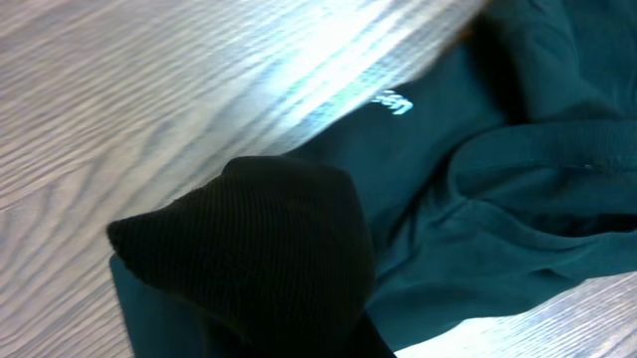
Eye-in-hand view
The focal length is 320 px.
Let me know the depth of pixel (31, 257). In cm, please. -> about 20.6 centimeters
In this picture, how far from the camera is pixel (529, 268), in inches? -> about 7.9 inches
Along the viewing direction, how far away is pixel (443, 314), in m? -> about 0.206 meters
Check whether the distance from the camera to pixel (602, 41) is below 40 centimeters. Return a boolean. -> true
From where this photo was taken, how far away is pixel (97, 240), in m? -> about 0.208 meters
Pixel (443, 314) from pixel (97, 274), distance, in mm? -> about 226 millimeters
